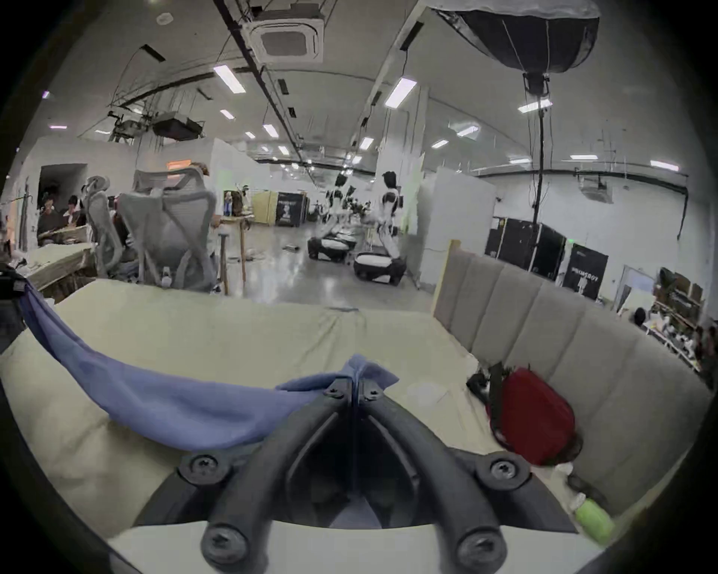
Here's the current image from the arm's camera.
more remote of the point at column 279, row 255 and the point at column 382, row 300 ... the point at column 279, row 255
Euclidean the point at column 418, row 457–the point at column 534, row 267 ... 4.02 meters
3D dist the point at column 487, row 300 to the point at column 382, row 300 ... 1.74 meters
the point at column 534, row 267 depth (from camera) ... 2.77 meters
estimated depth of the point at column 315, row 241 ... 3.50 meters
